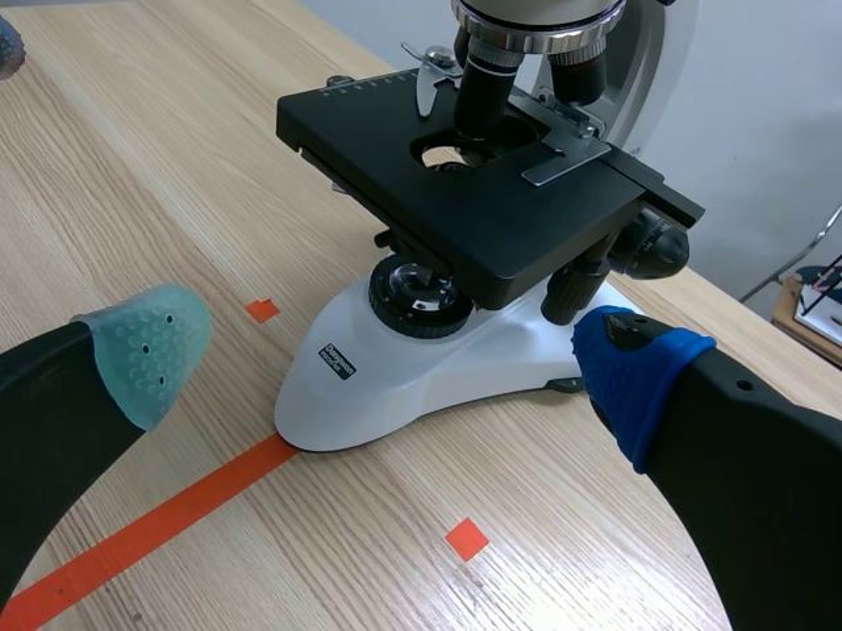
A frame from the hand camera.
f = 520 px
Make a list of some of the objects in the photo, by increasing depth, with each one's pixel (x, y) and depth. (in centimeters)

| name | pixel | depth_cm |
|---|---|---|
| white microscope | [504, 178] | 22.8 |
| orange tape strip | [73, 581] | 25.0 |
| orange tape square | [466, 539] | 30.7 |
| orange tape square | [261, 312] | 38.6 |

